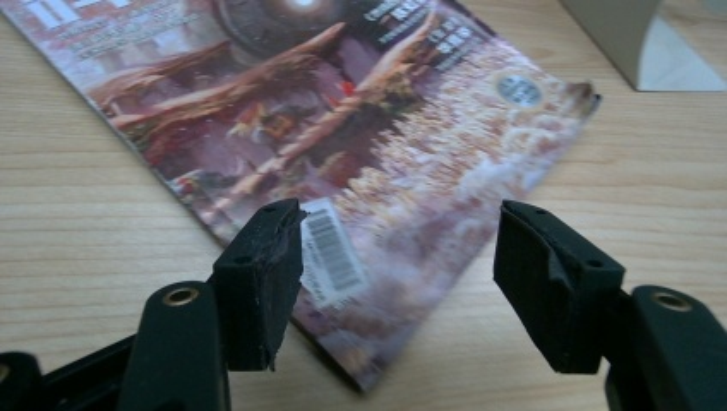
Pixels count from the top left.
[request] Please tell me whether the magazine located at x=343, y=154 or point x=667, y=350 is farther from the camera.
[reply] the magazine located at x=343, y=154
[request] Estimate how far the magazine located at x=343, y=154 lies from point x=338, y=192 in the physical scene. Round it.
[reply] 2cm
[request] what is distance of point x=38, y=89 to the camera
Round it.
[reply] 16cm
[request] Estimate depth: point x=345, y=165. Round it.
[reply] 16cm
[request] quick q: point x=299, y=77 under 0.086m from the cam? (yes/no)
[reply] no
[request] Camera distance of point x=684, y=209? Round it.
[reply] 19cm
